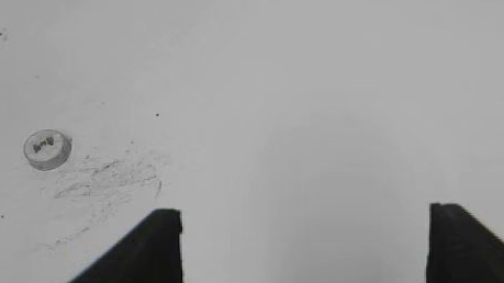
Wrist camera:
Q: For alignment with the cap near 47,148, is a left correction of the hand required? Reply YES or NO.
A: YES
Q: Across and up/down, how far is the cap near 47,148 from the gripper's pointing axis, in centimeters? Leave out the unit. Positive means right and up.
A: [-18.6, -10.1]
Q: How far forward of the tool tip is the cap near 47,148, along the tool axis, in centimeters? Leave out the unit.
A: 26.2
